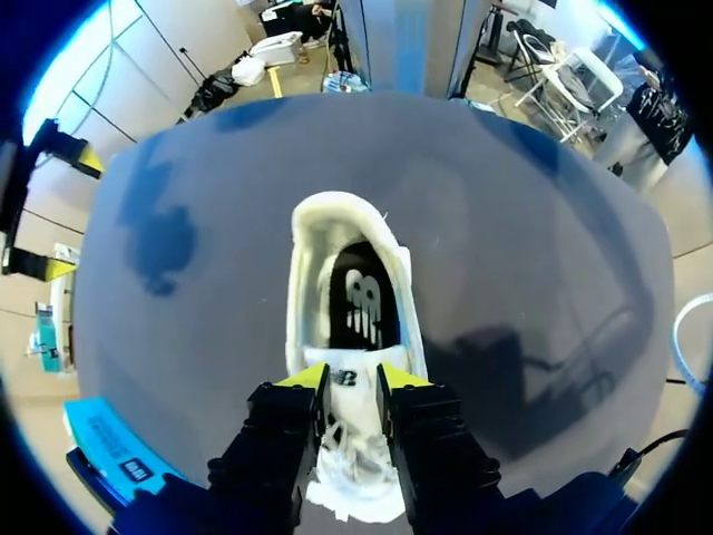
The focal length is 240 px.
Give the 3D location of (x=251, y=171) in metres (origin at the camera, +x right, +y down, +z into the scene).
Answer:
(-0.132, -0.130, 0.261)

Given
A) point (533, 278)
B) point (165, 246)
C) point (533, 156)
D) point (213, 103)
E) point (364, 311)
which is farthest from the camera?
point (213, 103)

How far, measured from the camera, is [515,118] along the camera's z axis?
107.6 centimetres

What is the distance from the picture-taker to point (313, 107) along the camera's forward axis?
0.270 m

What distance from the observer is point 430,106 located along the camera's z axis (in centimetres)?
25.1

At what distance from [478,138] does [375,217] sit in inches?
9.53

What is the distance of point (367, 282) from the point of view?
172mm

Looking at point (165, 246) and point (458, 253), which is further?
point (165, 246)

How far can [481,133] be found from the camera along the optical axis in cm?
23.6

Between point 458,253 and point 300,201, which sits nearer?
point 458,253

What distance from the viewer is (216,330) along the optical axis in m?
0.230

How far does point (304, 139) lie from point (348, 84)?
0.803m

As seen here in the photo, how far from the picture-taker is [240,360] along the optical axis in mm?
221

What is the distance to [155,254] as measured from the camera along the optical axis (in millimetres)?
262

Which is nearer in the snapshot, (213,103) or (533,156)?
(533,156)

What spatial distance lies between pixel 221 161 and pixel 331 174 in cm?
17.7

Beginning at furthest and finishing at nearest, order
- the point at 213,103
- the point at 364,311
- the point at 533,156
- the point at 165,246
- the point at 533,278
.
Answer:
1. the point at 213,103
2. the point at 165,246
3. the point at 533,156
4. the point at 533,278
5. the point at 364,311

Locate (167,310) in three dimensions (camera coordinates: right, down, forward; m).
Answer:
(-0.254, 0.051, 0.243)

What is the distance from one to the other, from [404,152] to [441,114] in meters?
0.094

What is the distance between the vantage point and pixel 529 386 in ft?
0.589

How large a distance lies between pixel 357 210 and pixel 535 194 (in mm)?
255

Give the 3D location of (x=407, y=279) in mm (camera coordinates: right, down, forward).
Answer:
(28, 3, 125)

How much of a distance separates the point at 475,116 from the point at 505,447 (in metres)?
0.420
